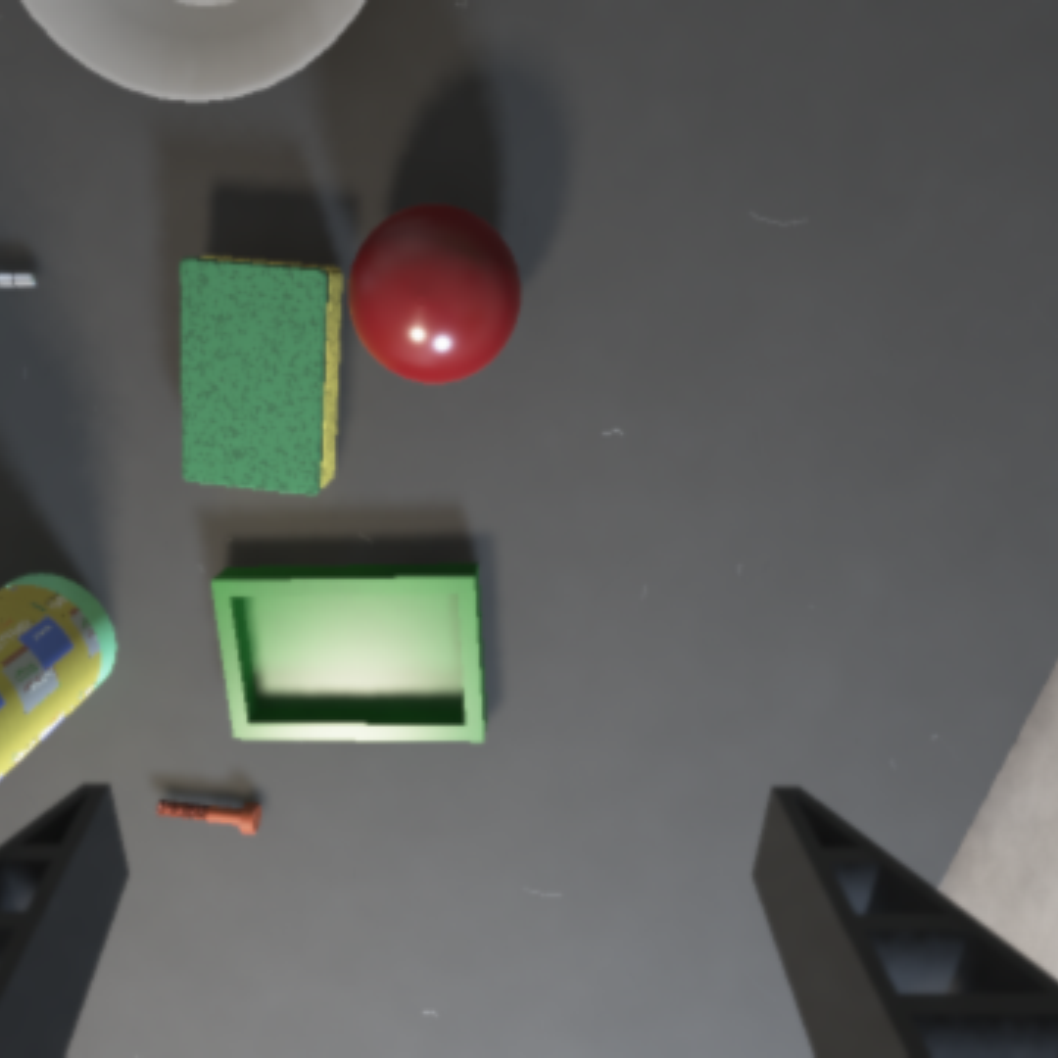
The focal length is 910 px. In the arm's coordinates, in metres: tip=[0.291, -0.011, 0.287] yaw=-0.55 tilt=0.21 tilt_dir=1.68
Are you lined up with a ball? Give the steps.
Ball: at (433, 292)
Where the gripper would land: (525, 438)
Offset right in the image ≈ -0.032 m
Offset up in the image ≈ 0.065 m
Image right, in the arm's axes = (cos(yaw), sin(yaw)) = (cos(-0.55), sin(-0.55)) = (0.853, -0.523)
Image up, in the arm's axes = (-sin(yaw), cos(yaw)) = (0.523, 0.853)
Move = offset right × image right + offset up × image up = -0.032 × (0.853, -0.523) + 0.065 × (0.523, 0.853) = (0.007, 0.072) m
Target = tip + move = (0.291, -0.011) + (0.007, 0.072) = (0.298, 0.061) m
Distance to move = √(0.007² + 0.072²) = 0.072 m
Lined up (within 0.02 m)? 0.072 ≥ 0.02, so no
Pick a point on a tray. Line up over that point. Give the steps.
Tray: at (354, 650)
Where the gripper would land: (525, 438)
Offset right in the image ≈ -0.078 m
Offset up in the image ≈ -0.106 m
Image right, in the arm's axes = (cos(yaw), sin(yaw)) = (cos(-0.55), sin(-0.55)) = (0.853, -0.523)
Image up, in the arm's axes = (-sin(yaw), cos(yaw)) = (0.523, 0.853)
Move = offset right × image right + offset up × image up = -0.078 × (0.853, -0.523) + (-0.106) × (0.523, 0.853) = (-0.122, -0.050) m
Target = tip + move = (0.291, -0.011) + (-0.122, -0.050) = (0.169, -0.061) m
Distance to move = √((-0.122)² + (-0.050)²) = 0.132 m
Lined up to begin with (within 0.02 m)? 0.132 ≥ 0.02, so no
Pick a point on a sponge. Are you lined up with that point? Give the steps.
Sponge: at (260, 371)
Where the gripper would land: (525, 438)
Offset right in the image ≈ -0.108 m
Offset up in the image ≈ 0.030 m
Image right, in the arm's axes = (cos(yaw), sin(yaw)) = (cos(-0.55), sin(-0.55)) = (0.853, -0.523)
Image up, in the arm's axes = (-sin(yaw), cos(yaw)) = (0.523, 0.853)
Move = offset right × image right + offset up × image up = -0.108 × (0.853, -0.523) + 0.030 × (0.523, 0.853) = (-0.076, 0.082) m
Target = tip + move = (0.291, -0.011) + (-0.076, 0.082) = (0.215, 0.071) m
Distance to move = √((-0.076)² + 0.082²) = 0.112 m
Lined up (within 0.02 m)? 0.112 ≥ 0.02, so no
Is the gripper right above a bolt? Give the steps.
Bolt: at (216, 812)
Where the gripper would land: (525, 438)
Offset right in the image ≈ -0.150 m
Offset up in the image ≈ -0.197 m
Image right, in the arm's axes = (cos(yaw), sin(yaw)) = (cos(-0.55), sin(-0.55)) = (0.853, -0.523)
Image up, in the arm's axes = (-sin(yaw), cos(yaw)) = (0.523, 0.853)
Move = offset right × image right + offset up × image up = -0.150 × (0.853, -0.523) + (-0.197) × (0.523, 0.853) = (-0.231, -0.090) m
Target = tip + move = (0.291, -0.011) + (-0.231, -0.090) = (0.060, -0.101) m
Distance to move = √((-0.231)² + (-0.090)²) = 0.248 m
Lined up (within 0.02 m)? 0.248 ≥ 0.02, so no
